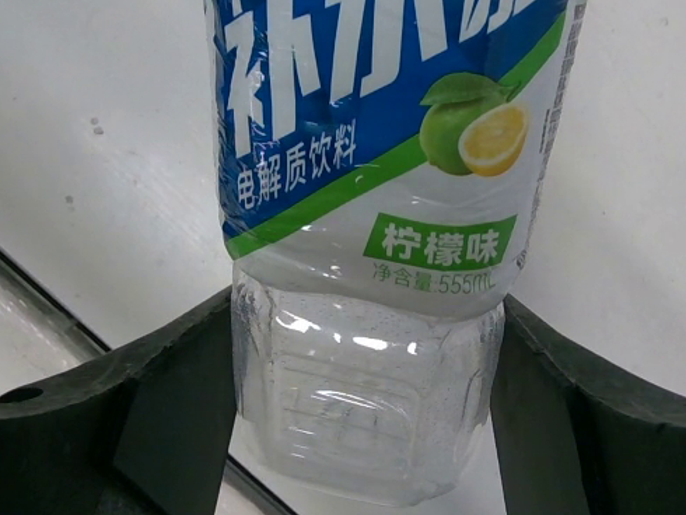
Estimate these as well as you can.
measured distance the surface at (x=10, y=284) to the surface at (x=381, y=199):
27.8 centimeters
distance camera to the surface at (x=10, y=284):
29.6 centimeters
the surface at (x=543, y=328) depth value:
10.8 centimeters
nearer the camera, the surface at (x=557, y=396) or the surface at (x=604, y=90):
The surface at (x=557, y=396)
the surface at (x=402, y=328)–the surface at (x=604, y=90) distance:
20.6 centimeters
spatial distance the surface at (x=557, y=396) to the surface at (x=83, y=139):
26.4 centimeters
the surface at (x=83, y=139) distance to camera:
27.5 centimeters
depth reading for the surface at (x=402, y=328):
10.4 centimeters
